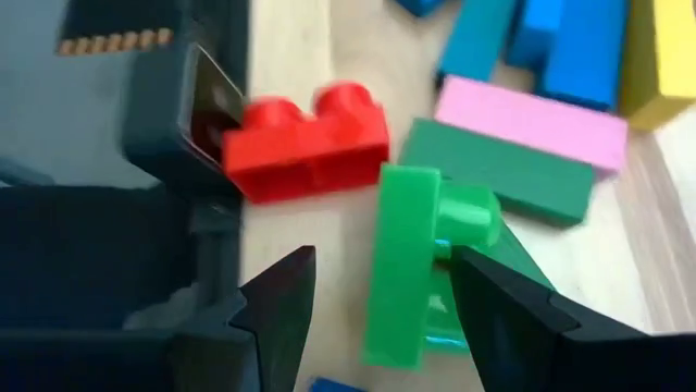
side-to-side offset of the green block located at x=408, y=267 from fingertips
8 mm right
